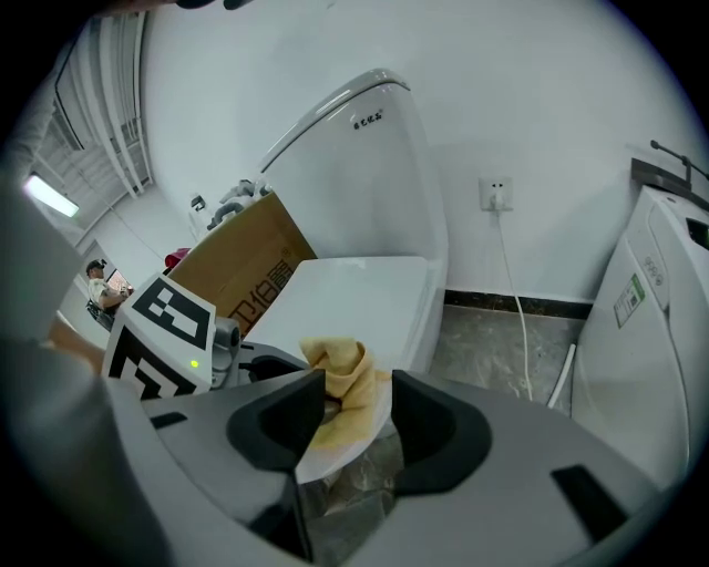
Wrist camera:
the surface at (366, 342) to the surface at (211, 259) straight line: 45.0 centimeters.
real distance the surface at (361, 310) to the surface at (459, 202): 39.2 centimeters.
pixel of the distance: No distance in this image.
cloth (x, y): (338, 382)
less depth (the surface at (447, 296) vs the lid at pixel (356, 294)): The lid at pixel (356, 294).
